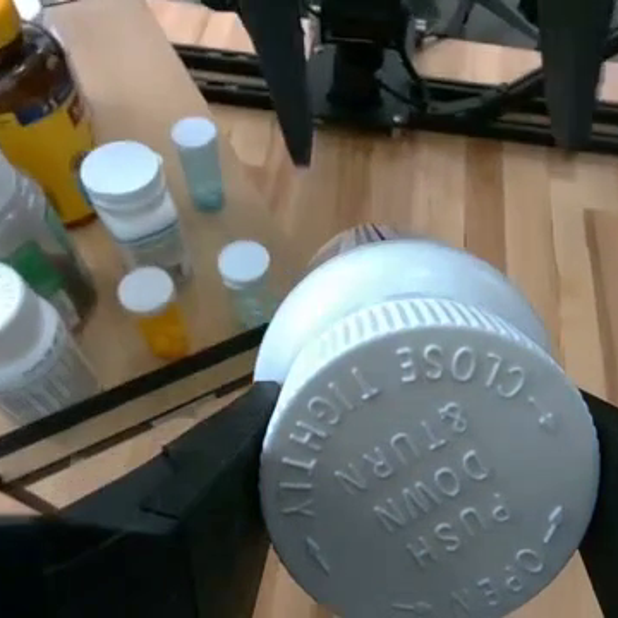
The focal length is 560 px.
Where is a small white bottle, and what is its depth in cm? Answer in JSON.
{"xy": [122, 179], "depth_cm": 27.9}
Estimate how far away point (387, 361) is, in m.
0.076
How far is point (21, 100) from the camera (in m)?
0.288
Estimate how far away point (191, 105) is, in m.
0.433
